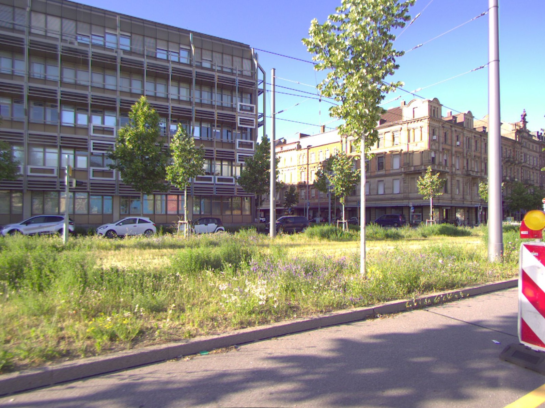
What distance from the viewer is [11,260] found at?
5.75 m

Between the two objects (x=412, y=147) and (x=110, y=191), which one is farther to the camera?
(x=412, y=147)

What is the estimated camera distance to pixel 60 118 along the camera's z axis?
31065 millimetres

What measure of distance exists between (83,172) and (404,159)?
152 ft

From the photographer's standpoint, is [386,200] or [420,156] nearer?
[420,156]

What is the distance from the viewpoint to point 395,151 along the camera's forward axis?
5698cm

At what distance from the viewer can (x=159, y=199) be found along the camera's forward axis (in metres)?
35.4

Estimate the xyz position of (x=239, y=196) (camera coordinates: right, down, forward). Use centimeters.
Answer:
(-397, -90, 3961)

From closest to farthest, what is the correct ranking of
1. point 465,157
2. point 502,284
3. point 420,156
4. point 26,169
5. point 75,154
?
point 502,284 < point 26,169 < point 75,154 < point 420,156 < point 465,157

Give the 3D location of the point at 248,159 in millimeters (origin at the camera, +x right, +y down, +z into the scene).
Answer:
(-2245, -3978, 31159)

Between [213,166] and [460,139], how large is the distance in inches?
1815

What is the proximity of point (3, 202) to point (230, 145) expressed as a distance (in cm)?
2259

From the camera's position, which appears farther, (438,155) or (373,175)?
(373,175)

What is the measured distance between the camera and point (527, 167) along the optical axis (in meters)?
79.9

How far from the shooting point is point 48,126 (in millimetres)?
30328

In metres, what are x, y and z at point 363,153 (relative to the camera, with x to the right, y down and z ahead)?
(1.88, -1.02, 7.06)

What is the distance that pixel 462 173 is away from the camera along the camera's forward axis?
5975cm

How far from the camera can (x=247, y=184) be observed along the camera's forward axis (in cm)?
3067

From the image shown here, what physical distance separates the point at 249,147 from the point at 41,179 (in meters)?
21.0

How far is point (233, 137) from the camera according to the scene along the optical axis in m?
45.2

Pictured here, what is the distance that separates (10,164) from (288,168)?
58470mm

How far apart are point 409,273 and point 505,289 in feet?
6.89

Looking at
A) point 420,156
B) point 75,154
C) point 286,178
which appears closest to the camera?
point 75,154
